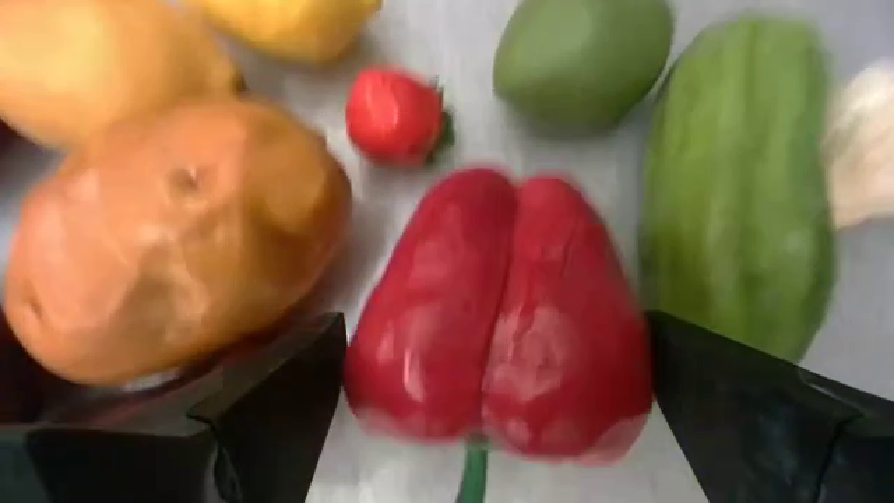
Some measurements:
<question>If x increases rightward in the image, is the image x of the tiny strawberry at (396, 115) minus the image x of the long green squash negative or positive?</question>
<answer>negative</answer>
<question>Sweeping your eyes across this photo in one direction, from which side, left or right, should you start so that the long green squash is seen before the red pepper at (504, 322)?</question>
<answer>right</answer>
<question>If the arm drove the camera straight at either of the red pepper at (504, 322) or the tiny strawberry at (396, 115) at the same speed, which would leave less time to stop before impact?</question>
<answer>the red pepper</answer>
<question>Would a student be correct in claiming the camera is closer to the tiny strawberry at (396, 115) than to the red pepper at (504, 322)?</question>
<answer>no</answer>
